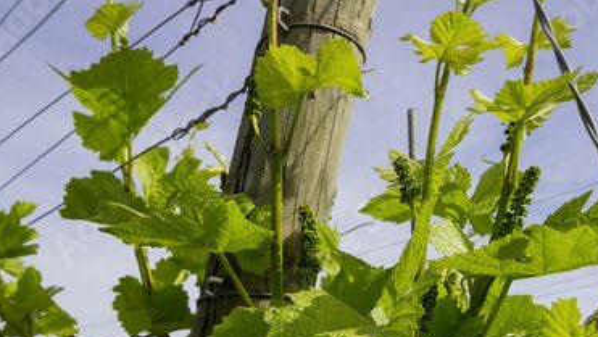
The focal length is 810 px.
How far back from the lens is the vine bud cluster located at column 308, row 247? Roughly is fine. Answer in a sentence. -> From where the picture was taken, the vine bud cluster located at column 308, row 247 is about 56 cm away.
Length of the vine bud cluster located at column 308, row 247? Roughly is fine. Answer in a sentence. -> The true length of the vine bud cluster located at column 308, row 247, not its pixel size, is 6 cm.
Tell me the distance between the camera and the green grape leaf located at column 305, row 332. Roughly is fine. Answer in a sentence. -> The distance between the lens and the green grape leaf located at column 305, row 332 is 45 cm.
